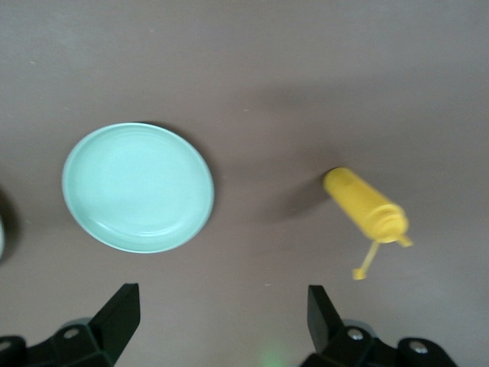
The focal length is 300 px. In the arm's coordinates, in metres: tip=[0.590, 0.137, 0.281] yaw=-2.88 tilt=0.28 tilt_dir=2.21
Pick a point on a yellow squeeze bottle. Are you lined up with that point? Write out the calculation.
Yellow squeeze bottle: pixel (380, 219)
Where the gripper would land: (215, 154)
Error right in the image ~ 0.181 m
Error up in the image ~ -0.044 m
Image right, in the arm's axes = (cos(yaw), sin(yaw)) = (cos(-2.88), sin(-2.88)) = (-0.966, -0.259)
Image up, in the arm's axes = (-sin(yaw), cos(yaw)) = (0.259, -0.966)
Move = error right * image right + error up * image up = 0.181 * (-0.966, -0.259) + (-0.044) * (0.259, -0.966) = (-0.186, -0.004) m
Target = tip + move = (0.590, 0.137) + (-0.186, -0.004) = (0.404, 0.133) m
Distance to move = sqrt((-0.186)**2 + (-0.004)**2) = 0.186 m
Lined up (within 0.02 m)? 0.186 >= 0.02, so no
